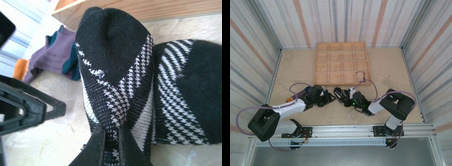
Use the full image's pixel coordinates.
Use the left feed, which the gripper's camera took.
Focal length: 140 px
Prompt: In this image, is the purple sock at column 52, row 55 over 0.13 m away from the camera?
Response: Yes.

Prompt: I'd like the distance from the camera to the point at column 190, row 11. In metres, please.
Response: Roughly 0.113 m.

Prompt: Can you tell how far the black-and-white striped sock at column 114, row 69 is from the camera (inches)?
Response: About 3.4 in.

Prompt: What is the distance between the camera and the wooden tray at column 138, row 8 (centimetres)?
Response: Approximately 13.6 cm.

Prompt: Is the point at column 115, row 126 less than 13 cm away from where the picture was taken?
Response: Yes.

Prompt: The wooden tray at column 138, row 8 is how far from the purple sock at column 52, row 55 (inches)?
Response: My estimate is 7.8 in.

